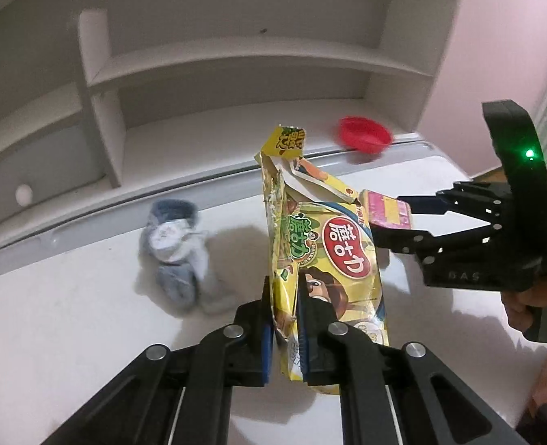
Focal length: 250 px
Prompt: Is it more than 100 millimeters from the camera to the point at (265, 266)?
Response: Yes.

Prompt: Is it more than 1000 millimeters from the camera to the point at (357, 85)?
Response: No.

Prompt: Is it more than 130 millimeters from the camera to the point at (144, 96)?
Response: Yes.

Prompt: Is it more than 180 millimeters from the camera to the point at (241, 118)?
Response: Yes.

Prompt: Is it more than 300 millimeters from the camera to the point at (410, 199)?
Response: No.

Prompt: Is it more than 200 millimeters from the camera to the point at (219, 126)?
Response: Yes.

